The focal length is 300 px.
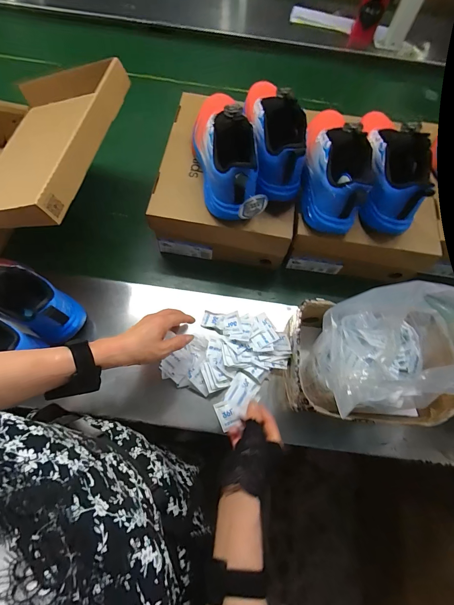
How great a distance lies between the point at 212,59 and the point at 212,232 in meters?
0.80

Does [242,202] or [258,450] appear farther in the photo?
[242,202]

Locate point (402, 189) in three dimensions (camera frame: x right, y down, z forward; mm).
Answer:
(258, -167, 448)

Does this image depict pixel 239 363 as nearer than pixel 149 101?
Yes

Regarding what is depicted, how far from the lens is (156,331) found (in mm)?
430

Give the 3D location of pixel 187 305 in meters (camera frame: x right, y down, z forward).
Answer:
(-0.073, 0.005, 0.563)

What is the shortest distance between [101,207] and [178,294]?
25.2 cm

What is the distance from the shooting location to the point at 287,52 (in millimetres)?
940

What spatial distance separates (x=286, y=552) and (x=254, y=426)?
2.791ft

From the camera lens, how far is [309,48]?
0.93 meters

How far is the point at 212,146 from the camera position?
0.47 metres

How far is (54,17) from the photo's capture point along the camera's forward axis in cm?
87.7

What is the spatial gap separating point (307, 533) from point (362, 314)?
0.88m

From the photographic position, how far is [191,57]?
0.97 metres

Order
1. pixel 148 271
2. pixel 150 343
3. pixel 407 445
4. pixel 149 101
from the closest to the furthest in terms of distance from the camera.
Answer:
pixel 150 343 → pixel 407 445 → pixel 148 271 → pixel 149 101

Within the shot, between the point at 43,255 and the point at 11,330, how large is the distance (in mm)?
213

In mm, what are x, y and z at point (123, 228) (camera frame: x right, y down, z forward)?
(-214, -153, 633)

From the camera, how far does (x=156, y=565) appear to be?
0.671ft

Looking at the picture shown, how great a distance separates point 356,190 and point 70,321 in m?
0.47

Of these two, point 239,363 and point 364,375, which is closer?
point 364,375

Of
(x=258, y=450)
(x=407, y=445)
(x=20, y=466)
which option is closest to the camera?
(x=20, y=466)

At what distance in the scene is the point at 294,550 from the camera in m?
0.95

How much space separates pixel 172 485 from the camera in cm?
38.4
